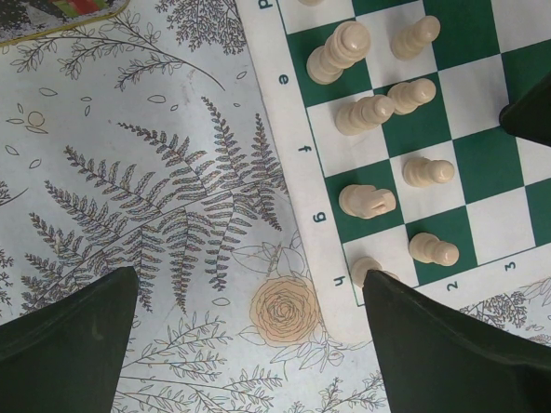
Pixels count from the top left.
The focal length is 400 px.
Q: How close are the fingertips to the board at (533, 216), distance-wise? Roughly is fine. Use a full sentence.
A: The straight-line distance between the gripper tips and the board is 18 centimeters.
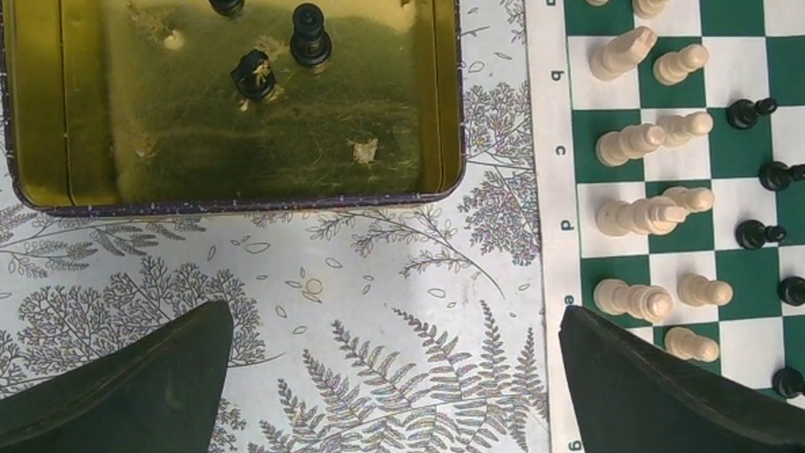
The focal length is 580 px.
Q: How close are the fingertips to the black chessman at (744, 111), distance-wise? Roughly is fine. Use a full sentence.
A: The straight-line distance between the gripper tips and the black chessman at (744, 111) is 24 centimeters.
